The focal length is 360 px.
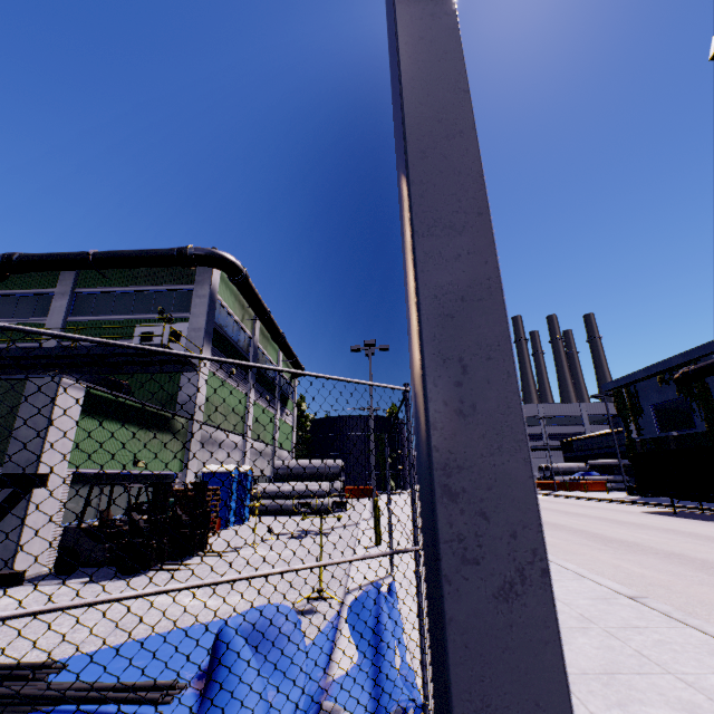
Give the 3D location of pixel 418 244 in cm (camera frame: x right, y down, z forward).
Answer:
(13, -24, 76)

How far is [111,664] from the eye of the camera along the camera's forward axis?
14.7 ft

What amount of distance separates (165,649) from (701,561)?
13144 millimetres

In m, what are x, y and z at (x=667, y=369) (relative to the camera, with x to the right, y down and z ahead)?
(25.17, 1.04, 28.92)

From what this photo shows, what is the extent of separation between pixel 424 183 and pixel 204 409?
20591mm

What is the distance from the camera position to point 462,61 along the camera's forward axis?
0.94 metres

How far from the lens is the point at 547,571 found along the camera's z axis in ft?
1.84

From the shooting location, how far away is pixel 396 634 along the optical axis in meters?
4.97

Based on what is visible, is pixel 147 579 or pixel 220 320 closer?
pixel 147 579

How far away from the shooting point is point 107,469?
1209cm

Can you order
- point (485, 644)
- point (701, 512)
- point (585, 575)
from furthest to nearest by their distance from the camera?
point (701, 512) → point (585, 575) → point (485, 644)

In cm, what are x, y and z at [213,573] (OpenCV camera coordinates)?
(-360, 545, 897)

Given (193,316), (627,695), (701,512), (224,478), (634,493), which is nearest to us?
(627,695)

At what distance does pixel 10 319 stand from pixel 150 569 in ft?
63.6

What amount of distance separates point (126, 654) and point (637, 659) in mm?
6375

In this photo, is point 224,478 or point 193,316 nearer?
point 224,478

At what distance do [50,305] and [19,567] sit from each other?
16962mm

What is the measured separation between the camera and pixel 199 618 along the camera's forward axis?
6090 millimetres

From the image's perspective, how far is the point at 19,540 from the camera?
8789mm

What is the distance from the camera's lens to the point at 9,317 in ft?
66.4

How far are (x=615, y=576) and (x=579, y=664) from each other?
19.7ft

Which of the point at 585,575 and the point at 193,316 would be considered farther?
the point at 193,316

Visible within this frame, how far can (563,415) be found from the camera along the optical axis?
2675 inches
